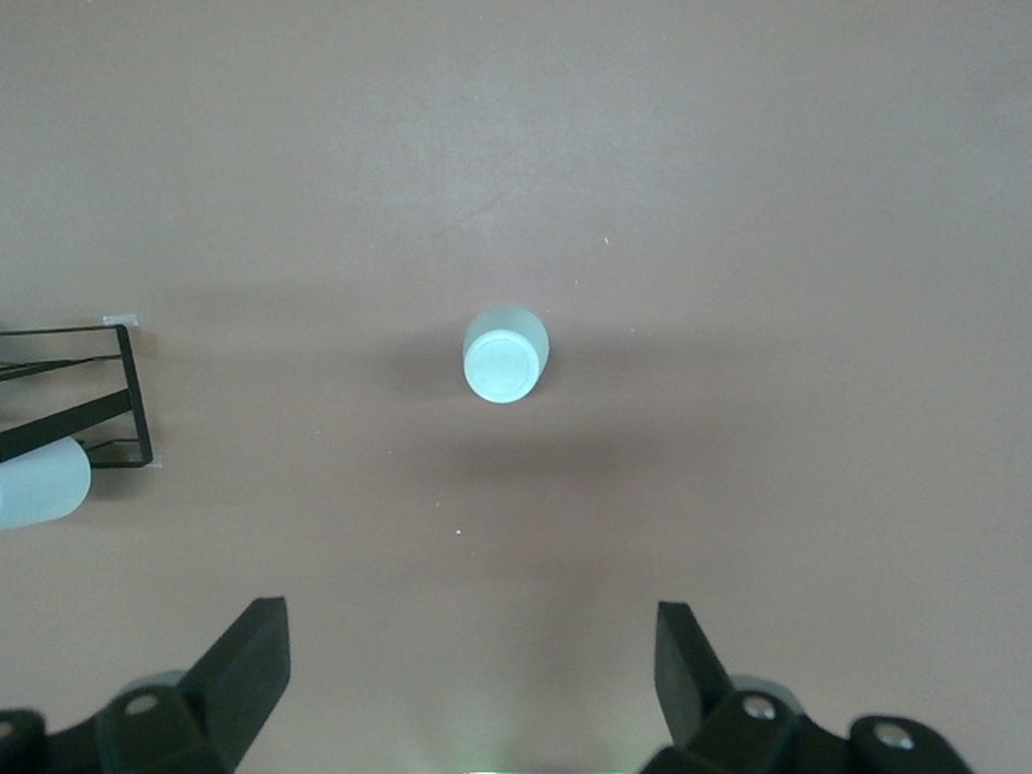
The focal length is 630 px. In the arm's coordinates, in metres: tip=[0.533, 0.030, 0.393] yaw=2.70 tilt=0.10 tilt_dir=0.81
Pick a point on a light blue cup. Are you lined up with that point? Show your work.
Light blue cup: at (507, 337)
Where the gripper would land: (514, 382)
Error right in the image: about -0.005 m
Error up in the image: about 0.034 m
Image right, in the arm's axes = (cos(yaw), sin(yaw)) = (cos(2.70), sin(2.70)) = (-0.904, 0.427)
Image up, in the arm's axes = (-sin(yaw), cos(yaw)) = (-0.427, -0.904)
Move = error right * image right + error up * image up = -0.005 * (-0.904, 0.427) + 0.034 * (-0.427, -0.904) = (-0.010, -0.033) m
Target = tip + move = (0.533, 0.030) + (-0.010, -0.033) = (0.523, -0.003) m
Distance to move = sqrt((-0.010)^2 + (-0.033)^2) = 0.034 m
Lined up (within 0.02 m)? 0.034 >= 0.02, so no
